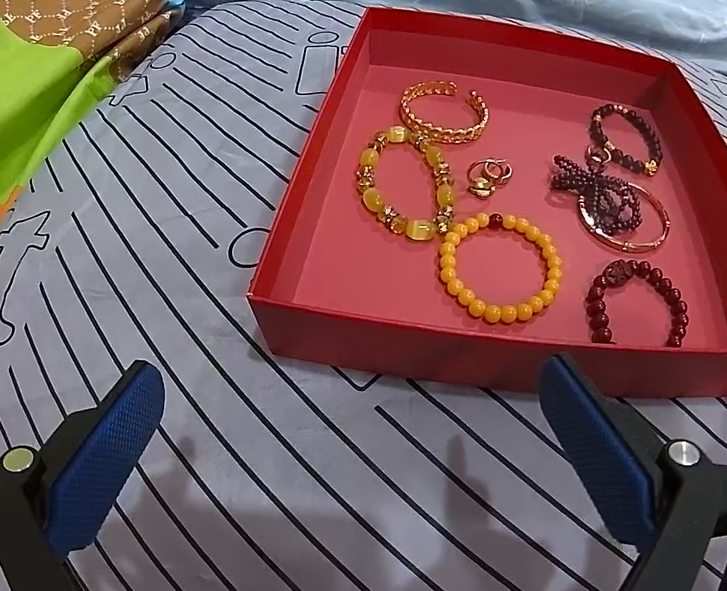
Prompt: For the log: distance between the spot at [504, 450] and the red tray located at [505, 360]?
Response: 43 millimeters

Prompt: please estimate depth for the red tray located at [505, 360]
Response: 161 millimeters

Prompt: So is the gold cuff located at [445, 111] further from the camera than 600 millimeters, would you say?
Response: no

Prompt: Along the viewing direction, how far away is the spot at [572, 270]?
Response: 217 millimeters

